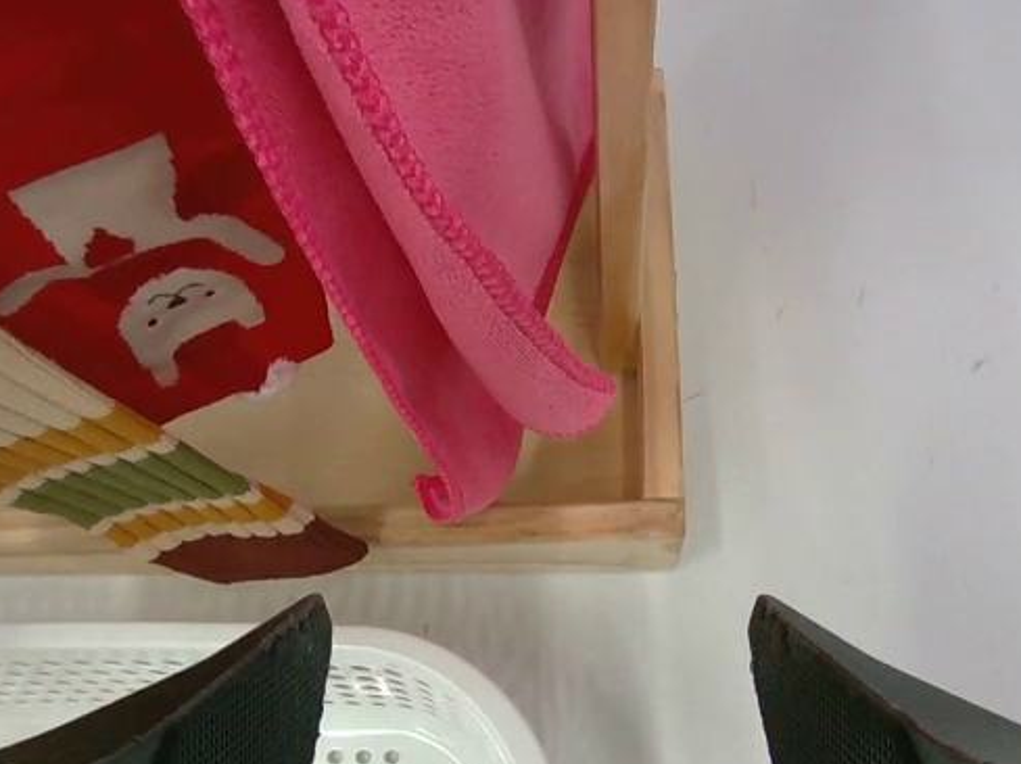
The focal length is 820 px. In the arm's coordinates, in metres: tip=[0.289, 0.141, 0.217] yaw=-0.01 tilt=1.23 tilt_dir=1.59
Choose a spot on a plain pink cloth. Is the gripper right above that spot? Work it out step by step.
Plain pink cloth: pixel (447, 228)
Where the gripper would land: (582, 723)
Offset right in the picture ≈ -0.014 m
Offset up in the picture ≈ 0.070 m
Picture right, in the arm's axes = (cos(yaw), sin(yaw)) = (cos(-0.01), sin(-0.01)) = (1.000, -0.010)
Picture up, in the arm's axes = (-sin(yaw), cos(yaw)) = (0.010, 1.000)
Move = offset right × picture right + offset up × picture up = -0.014 × (1.000, -0.010) + 0.070 × (0.010, 1.000) = (-0.013, 0.070) m
Target = tip + move = (0.289, 0.141) + (-0.013, 0.070) = (0.276, 0.211) m
Length of the move = √((-0.013)² + 0.070²) = 0.071 m
Lined up (within 0.02 m)? 0.071 ≥ 0.02, so no
